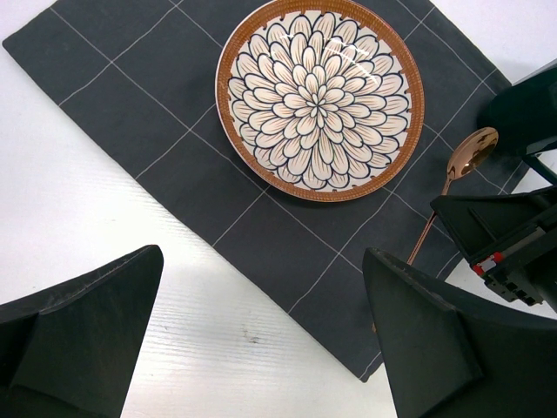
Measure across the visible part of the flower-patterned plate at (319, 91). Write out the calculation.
Physical span: about 20.3 cm
Opposite edges: (217, 100), (423, 100)
Apparent span = 423 - 217 = 206 px
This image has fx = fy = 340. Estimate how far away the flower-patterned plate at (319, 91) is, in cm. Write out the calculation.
Distance = focal length * physical span / apparent span = 340 * 20.3 / 206 = 33.5 cm
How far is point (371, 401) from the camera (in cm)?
34.0
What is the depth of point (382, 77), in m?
0.354
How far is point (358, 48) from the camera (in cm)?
35.3
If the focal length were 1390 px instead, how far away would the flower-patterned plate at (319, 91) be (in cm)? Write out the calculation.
Distance = focal length * physical span / apparent span = 1390 * 20.3 / 206 = 137.0 cm
